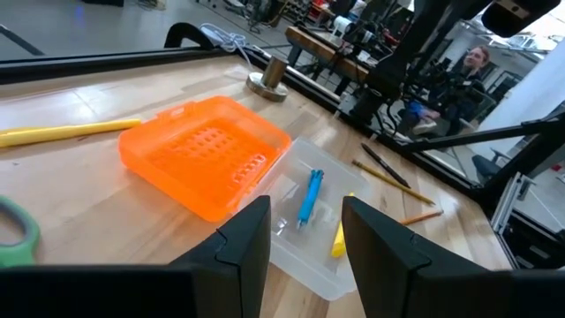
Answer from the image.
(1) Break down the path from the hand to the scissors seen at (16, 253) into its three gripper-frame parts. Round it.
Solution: Left by 0.19 m, down by 0.07 m, forward by 0.06 m
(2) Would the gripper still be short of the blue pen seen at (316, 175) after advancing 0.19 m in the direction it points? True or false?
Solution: True
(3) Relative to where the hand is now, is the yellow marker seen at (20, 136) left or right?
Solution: Left
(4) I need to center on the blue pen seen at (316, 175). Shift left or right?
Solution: Right
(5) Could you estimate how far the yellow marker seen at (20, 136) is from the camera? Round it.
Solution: Approximately 0.26 m
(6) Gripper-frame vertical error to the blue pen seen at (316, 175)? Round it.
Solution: Down by 0.11 m
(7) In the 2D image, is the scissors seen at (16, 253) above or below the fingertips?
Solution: Below
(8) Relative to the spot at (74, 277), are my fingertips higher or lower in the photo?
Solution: Higher
